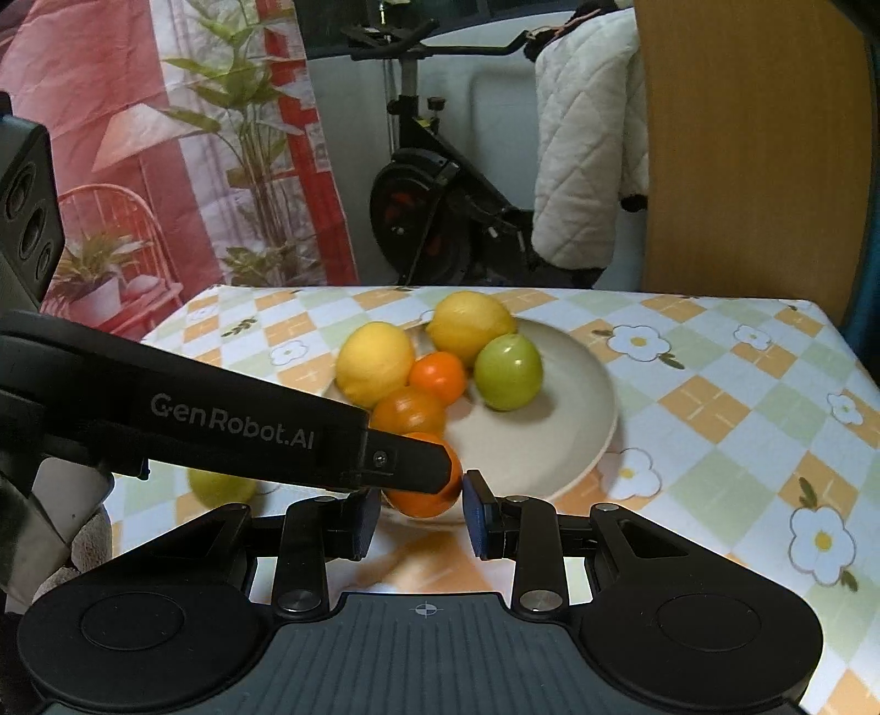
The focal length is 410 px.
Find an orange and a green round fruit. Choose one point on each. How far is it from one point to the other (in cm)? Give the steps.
Orange: pixel (438, 373), depth ≈ 26.4 cm
Green round fruit: pixel (509, 370), depth ≈ 24.8 cm
Difference across the image ≈ 4.3 cm
Depth difference = 26.4 − 24.8 = 1.6 cm
Distance = √(difference across the image² + depth difference²) = √(4.3² + 1.6²) = 4.6 cm
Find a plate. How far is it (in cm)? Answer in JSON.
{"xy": [533, 450], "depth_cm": 24.0}
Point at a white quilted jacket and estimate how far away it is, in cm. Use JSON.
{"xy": [591, 73], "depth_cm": 47.8}
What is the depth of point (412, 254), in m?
1.35
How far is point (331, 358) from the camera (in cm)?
37.1
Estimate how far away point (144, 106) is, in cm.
61.0
